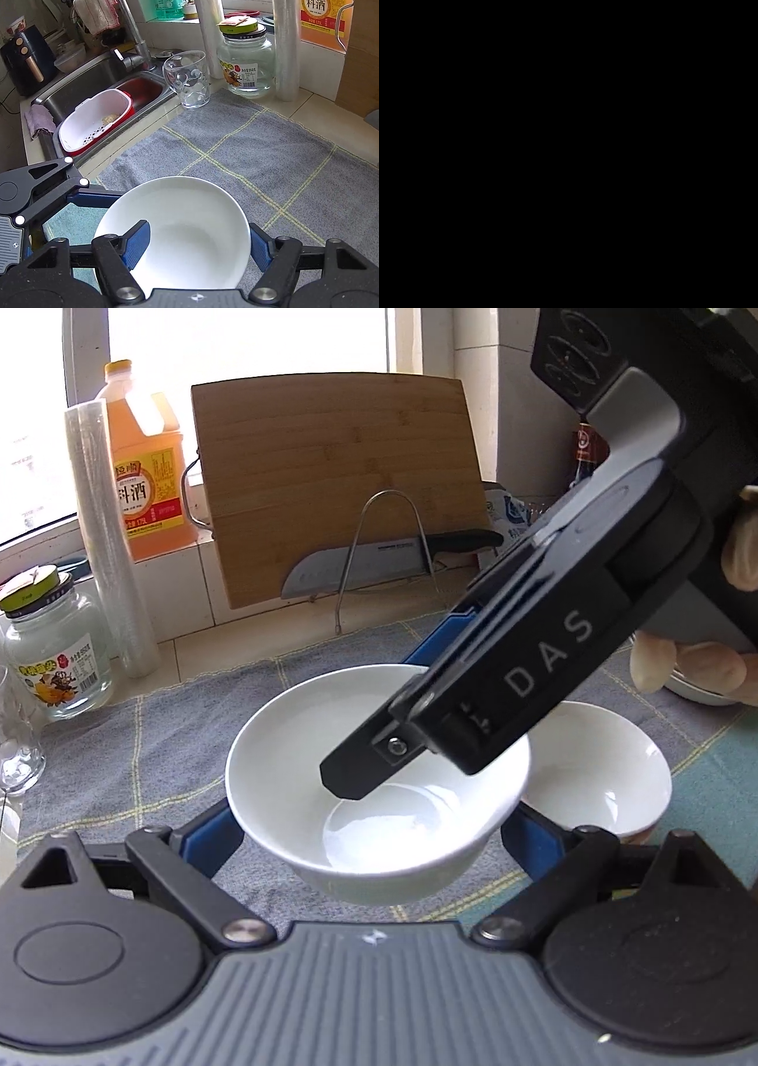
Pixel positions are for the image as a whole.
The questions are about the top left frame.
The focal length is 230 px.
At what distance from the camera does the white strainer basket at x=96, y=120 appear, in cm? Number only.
62.2
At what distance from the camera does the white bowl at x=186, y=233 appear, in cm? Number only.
15.5
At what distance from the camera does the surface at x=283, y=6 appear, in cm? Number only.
29.4
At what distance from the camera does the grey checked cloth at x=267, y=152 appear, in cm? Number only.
33.6
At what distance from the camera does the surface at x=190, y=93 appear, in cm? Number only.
43.2
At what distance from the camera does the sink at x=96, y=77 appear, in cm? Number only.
91.8
